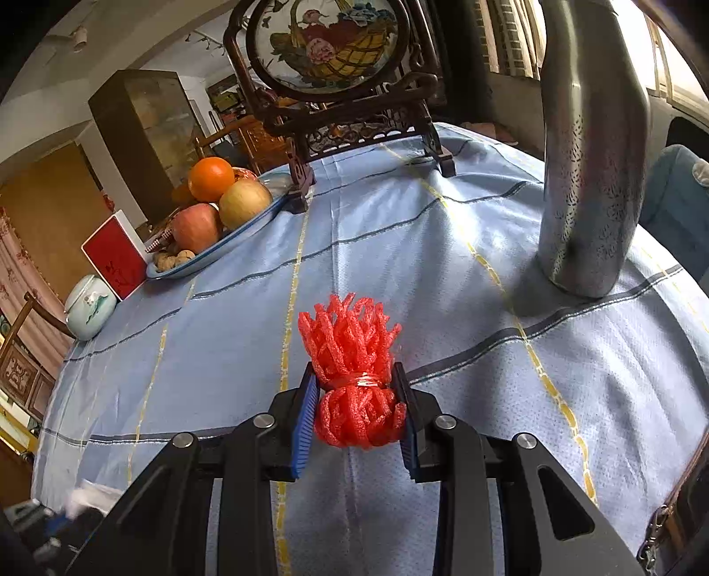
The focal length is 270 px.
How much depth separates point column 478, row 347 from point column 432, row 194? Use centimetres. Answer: 13.0 centimeters
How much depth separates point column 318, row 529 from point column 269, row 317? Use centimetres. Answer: 11.8 centimeters
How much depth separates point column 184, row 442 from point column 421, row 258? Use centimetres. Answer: 14.8 centimeters
